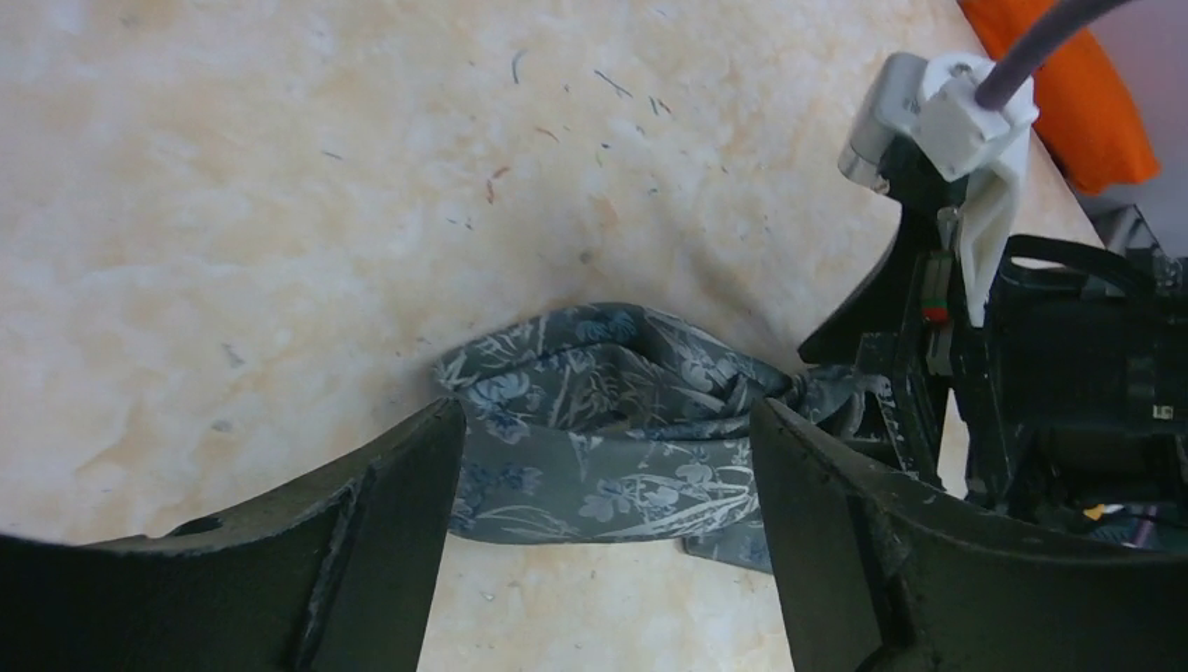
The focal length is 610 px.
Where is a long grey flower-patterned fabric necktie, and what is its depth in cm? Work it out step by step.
Pixel: (608, 395)
Opposite edges: (634, 541), (658, 312)
Apparent size = √((658 − 634)² + (541 − 312)²) = 230 px
Real size ≈ 8.9 cm
Distance from the camera = focal length × real size ÷ apparent size = 610 × 8.9 ÷ 230 = 23.6 cm
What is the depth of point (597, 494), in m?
0.204
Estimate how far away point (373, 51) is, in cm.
26.8
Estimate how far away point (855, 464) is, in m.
0.108
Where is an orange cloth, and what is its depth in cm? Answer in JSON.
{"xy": [1090, 132], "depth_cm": 49.5}
